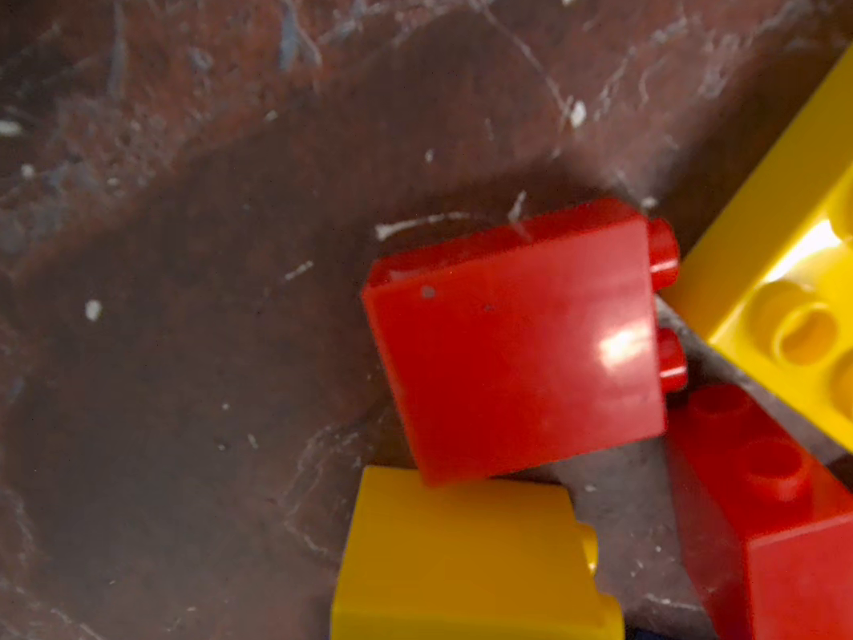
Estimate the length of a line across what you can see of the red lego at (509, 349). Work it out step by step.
Physical span ≈ 3.8 cm
Edge pixels: (389, 382), (654, 310)
Span in the image = √((654 - 389)² + (382 - 310)²) = 275 px
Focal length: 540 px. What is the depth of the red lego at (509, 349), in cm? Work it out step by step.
Depth = focal length · physical span / span in the image = 540 · 3.8 / 275 = 7.5 cm
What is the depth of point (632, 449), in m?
0.101
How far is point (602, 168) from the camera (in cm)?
8.1
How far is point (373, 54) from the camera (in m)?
0.074
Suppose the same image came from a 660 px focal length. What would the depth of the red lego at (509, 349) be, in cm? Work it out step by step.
Depth = focal length · physical span / span in the image = 660 · 3.8 / 275 = 9.1 cm
